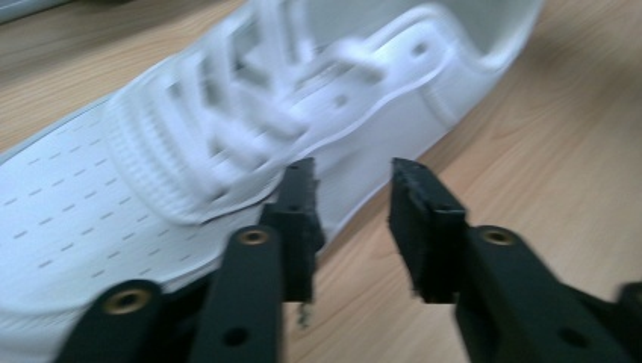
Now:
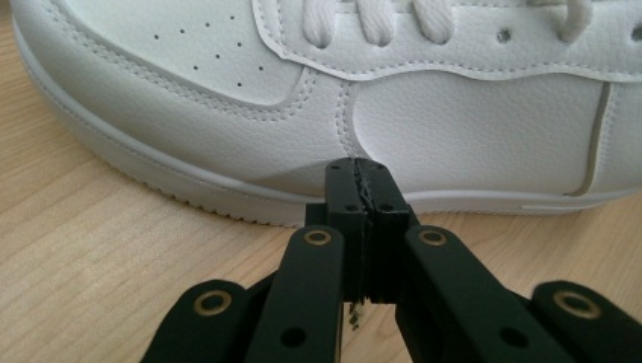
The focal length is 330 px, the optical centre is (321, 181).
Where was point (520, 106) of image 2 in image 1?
[381, 137]
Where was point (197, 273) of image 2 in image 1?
hidden
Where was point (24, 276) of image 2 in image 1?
out of view
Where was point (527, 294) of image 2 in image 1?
hidden
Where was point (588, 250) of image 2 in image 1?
hidden
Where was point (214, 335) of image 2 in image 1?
on the gripper
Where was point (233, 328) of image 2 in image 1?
on the gripper
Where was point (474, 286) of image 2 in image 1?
on the gripper
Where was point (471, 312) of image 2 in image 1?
on the gripper
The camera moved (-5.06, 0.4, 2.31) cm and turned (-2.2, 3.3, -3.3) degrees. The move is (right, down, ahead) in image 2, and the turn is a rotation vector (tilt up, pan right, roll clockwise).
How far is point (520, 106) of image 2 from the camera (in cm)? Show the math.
In image 1: (381, 137)
Lens distortion: small
With the camera's turn undone = (381, 137) rotated by (2.2, -3.3, 3.3) degrees = (365, 127)
Parallax in x = 365 - 520 = -155 px
Pixels from centre = 365 - 321 = 44 px
Depth = (focal length × move right - pixels from centre × move ahead) / parallax = (330 × (-5.06) - 44 × 2.31) / (-155) = (-1669.8 - 101.64) / (-155) = -1771.44 / (-155) = 11.4 cm
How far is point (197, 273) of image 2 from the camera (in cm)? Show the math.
In image 1: hidden, so can't triangulate
Estimated depth ≈ 12.2 cm
